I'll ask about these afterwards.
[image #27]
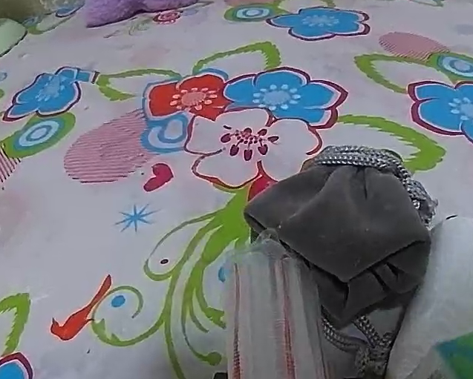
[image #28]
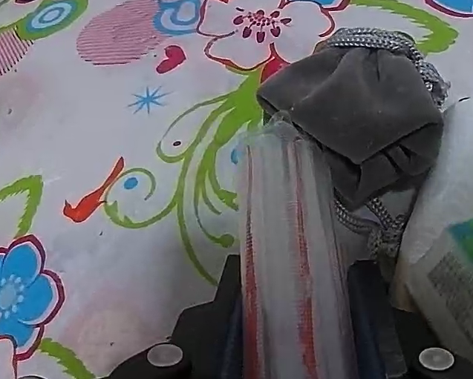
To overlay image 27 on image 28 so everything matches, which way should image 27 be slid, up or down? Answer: up
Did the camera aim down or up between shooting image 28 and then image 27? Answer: up
